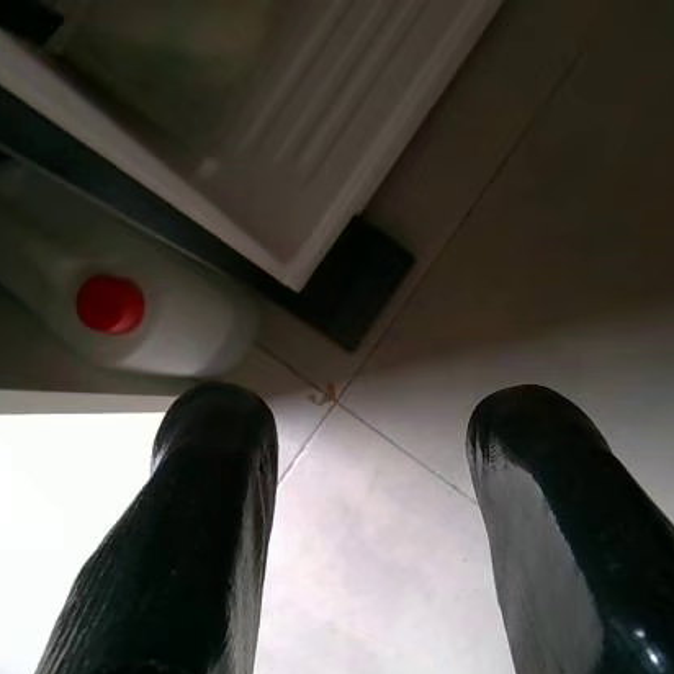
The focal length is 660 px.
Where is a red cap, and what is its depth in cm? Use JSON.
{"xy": [108, 303], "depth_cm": 44.5}
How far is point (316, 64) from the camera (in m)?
0.56
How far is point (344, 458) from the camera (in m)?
0.66
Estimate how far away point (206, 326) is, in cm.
54.0
